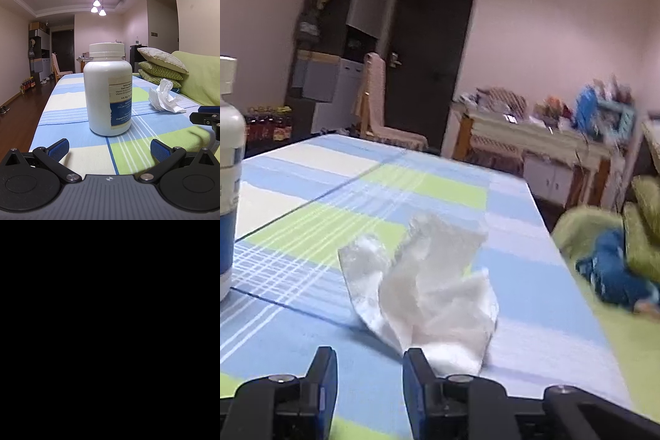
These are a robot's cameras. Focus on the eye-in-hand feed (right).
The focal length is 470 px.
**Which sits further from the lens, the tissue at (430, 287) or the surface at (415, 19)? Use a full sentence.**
Between the surface at (415, 19) and the tissue at (430, 287), the one lying at greater depth is the surface at (415, 19).

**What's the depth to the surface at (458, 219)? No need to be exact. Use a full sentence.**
The range from the camera to the surface at (458, 219) is 59 cm.

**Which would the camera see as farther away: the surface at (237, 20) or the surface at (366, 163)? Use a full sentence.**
Of the surface at (237, 20) and the surface at (366, 163), the camera is farther from the surface at (237, 20).

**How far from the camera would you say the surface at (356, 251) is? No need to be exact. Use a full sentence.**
By my estimate, the surface at (356, 251) is 24 cm from the camera.

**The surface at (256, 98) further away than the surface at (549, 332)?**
Yes

